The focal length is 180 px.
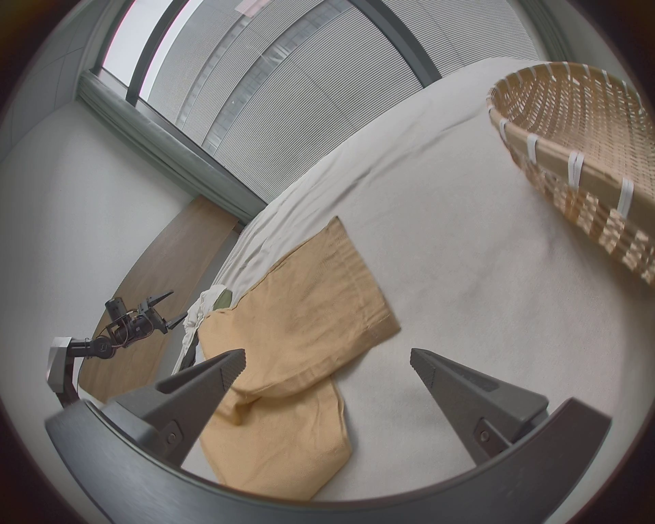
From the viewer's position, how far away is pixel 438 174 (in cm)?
19.8

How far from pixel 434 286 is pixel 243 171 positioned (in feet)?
4.886

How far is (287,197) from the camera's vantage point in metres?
0.882

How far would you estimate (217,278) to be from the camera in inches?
37.93

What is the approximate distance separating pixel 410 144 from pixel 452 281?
31.5 cm

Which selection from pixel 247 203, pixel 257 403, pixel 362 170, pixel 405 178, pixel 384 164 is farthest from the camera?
pixel 247 203

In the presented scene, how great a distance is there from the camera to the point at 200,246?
3.451ft

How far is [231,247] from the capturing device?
1.239m

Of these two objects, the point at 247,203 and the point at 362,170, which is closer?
the point at 362,170

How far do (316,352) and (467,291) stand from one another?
149 millimetres

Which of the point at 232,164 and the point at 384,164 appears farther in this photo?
the point at 232,164

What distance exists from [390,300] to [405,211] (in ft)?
0.387

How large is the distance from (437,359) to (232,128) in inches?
59.16

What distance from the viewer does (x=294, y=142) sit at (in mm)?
1020

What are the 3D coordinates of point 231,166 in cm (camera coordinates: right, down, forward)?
(-74.3, -75.1, 117.4)

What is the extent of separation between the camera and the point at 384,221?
0.741ft

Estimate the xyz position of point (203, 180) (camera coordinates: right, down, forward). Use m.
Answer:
(-0.902, -0.594, 1.055)

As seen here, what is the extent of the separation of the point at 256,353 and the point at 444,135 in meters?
0.480

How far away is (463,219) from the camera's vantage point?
0.462 ft

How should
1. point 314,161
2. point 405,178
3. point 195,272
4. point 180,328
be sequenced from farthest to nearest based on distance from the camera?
point 314,161 → point 195,272 → point 180,328 → point 405,178

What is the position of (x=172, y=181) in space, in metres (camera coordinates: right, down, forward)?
(-1.258, -0.660, 1.074)

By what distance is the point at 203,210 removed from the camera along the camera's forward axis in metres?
1.159

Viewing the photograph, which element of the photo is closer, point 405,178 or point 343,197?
point 405,178
